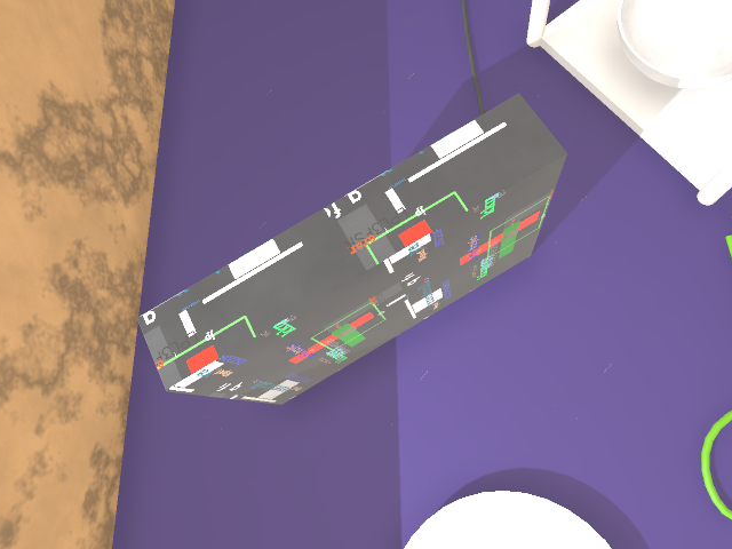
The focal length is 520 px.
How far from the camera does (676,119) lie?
1.726 ft

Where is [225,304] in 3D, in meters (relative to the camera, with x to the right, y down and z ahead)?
(-0.091, 0.020, 0.343)

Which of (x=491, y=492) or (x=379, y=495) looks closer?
(x=491, y=492)

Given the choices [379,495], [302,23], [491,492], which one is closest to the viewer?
[491,492]

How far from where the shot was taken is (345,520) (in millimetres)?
492

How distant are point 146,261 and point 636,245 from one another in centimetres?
53.4

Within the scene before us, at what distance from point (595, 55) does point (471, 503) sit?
1.599ft

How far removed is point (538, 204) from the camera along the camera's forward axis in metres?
0.39

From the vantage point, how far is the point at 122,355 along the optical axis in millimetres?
563

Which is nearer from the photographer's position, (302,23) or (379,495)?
(379,495)

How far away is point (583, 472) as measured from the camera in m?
0.46

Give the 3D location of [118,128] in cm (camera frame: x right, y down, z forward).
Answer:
(-26.9, -15.9, 58.1)

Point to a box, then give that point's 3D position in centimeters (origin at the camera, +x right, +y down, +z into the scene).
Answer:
(363,264), at (-0.2, -0.6, 33.3)

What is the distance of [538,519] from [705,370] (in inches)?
8.21

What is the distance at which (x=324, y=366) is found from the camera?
48.7 cm

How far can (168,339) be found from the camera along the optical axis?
1.129 ft

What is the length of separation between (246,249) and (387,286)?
10.42 inches

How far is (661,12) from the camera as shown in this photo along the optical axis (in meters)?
0.55
